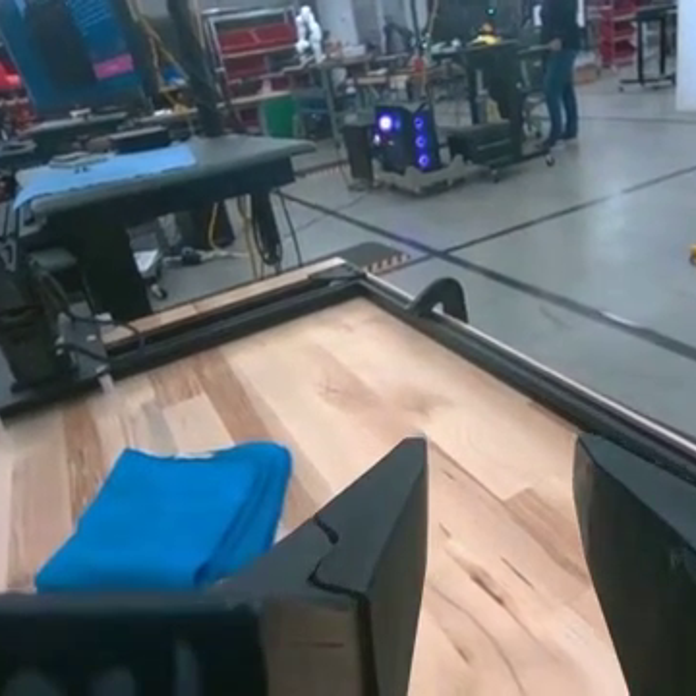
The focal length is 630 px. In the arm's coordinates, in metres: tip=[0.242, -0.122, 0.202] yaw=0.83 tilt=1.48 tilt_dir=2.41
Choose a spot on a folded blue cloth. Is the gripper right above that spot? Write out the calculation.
Folded blue cloth: at (169, 513)
Where the gripper would land: below the picture
Gap right in the picture ≈ -0.225 m
Gap up in the picture ≈ 0.261 m
Picture right, in the arm's axes = (cos(yaw), sin(yaw)) = (cos(0.83), sin(0.83)) = (0.675, 0.738)
Picture up, in the arm's axes = (-sin(yaw), cos(yaw)) = (-0.738, 0.675)
Move = gap right · picture right + gap up · picture up = -0.225 · (0.675, 0.738) + 0.261 · (-0.738, 0.675) = (-0.344, 0.010) m
New position = tip + move = (0.242, -0.122) + (-0.344, 0.010) = (-0.102, -0.112) m
Distance to move = √((-0.344)² + 0.010²) = 0.344 m
Lined up (within 0.02 m)? 0.344 ≥ 0.02, so no
